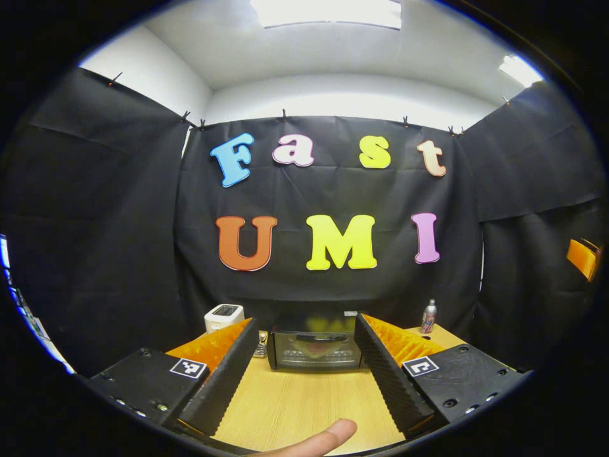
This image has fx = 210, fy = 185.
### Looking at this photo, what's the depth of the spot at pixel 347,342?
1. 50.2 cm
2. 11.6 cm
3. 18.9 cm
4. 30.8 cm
1. 50.2 cm

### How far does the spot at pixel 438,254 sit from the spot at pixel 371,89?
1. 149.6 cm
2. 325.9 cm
1. 149.6 cm

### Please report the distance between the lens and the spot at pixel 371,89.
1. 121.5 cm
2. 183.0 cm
1. 121.5 cm

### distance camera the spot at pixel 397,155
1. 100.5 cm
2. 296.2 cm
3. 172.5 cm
1. 100.5 cm

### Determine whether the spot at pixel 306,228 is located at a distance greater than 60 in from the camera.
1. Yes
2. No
2. No

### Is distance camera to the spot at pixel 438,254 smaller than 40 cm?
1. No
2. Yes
1. No

